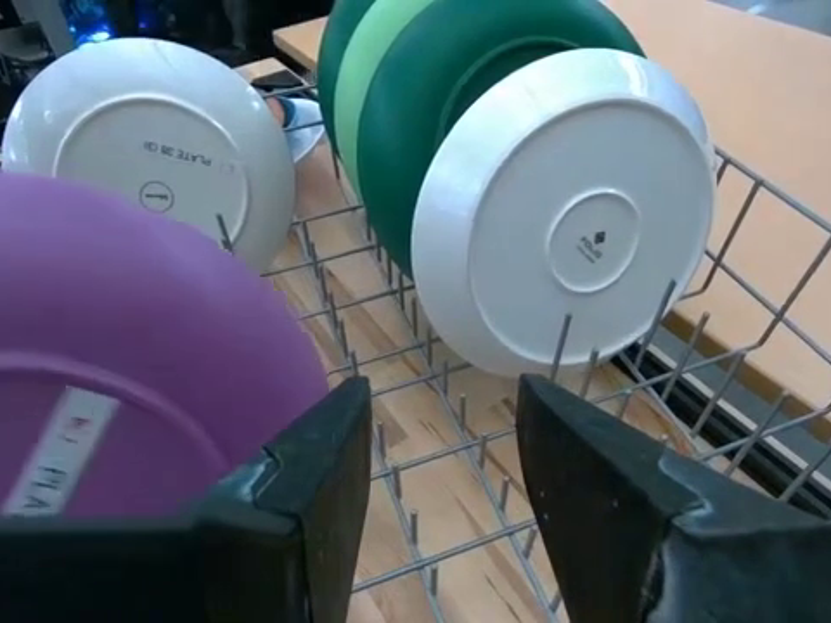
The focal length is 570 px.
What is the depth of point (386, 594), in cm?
36.8
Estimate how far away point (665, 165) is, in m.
0.35
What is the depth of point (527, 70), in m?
0.33
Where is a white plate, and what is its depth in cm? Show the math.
Position in the image: (565, 199)
Endpoints: (563, 52), (563, 364)
Size in pixels = 364 - 52 = 312 px
True size ≈ 20.0 cm
Distance = focal length × true size / size in pixels = 570 × 20.0 / 312 = 36.5 cm
